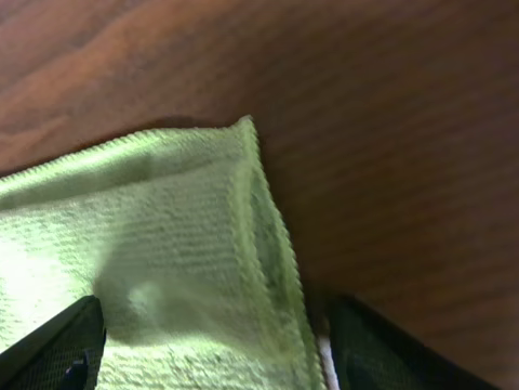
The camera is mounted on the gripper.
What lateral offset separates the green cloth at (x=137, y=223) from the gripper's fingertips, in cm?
left 2.1 cm
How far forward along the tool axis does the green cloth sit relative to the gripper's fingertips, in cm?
1.4 cm
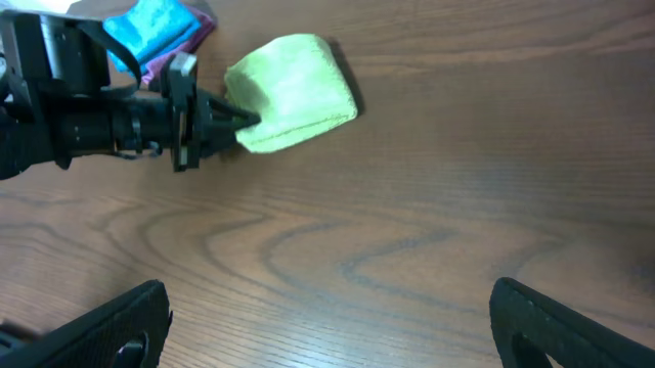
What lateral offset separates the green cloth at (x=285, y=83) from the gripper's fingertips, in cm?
left 4.9 cm
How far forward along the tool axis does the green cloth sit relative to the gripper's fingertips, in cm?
33.0 cm
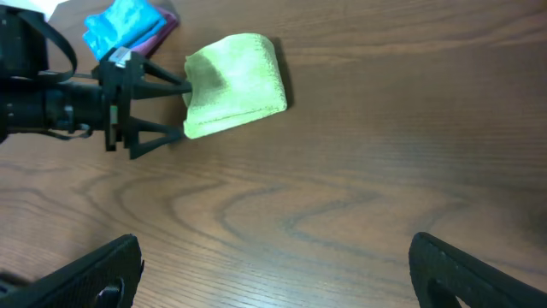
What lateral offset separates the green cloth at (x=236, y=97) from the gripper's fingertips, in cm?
left 4.9 cm
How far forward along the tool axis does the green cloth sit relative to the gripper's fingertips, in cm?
30.4 cm
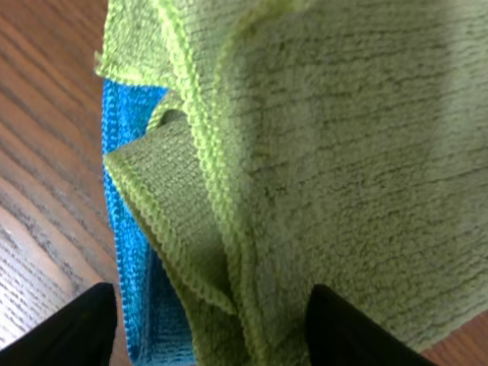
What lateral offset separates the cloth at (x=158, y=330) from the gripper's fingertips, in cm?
left 1.6 cm
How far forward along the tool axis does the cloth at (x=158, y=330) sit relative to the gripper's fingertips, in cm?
0.9 cm
